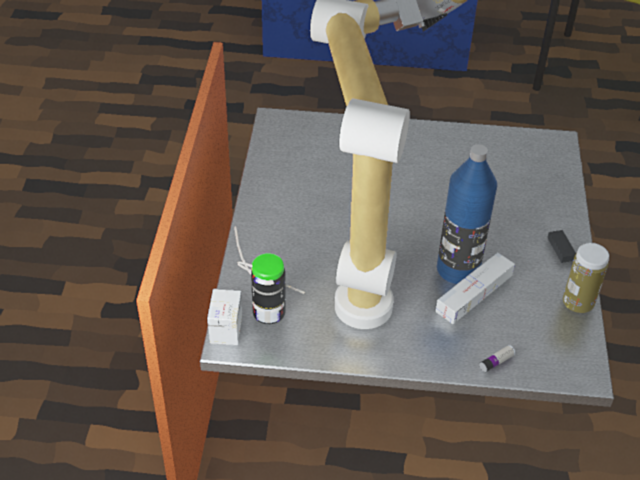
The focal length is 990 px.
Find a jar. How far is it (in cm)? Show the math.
Position in the image: (268, 288)
Edges: (252, 289), (284, 288)
Apparent span = sqrt((284 - 252)^2 + (289 - 288)^2) = 32 px
Actual span: about 5.9 cm
Distance = focal length * actual span / apparent span = 990 * 5.9 / 32 = 182.5 cm
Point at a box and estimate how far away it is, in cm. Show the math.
Position in the image: (474, 288)
Edges: (467, 277), (483, 298)
Apparent span = sqrt((483 - 467)^2 + (298 - 277)^2) = 26 px
Actual span: about 5.0 cm
Distance = focal length * actual span / apparent span = 990 * 5.0 / 26 = 190.4 cm
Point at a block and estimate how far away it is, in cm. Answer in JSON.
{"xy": [561, 246], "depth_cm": 202.0}
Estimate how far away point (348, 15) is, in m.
1.856
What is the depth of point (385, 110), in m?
1.548
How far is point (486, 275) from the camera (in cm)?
193.6
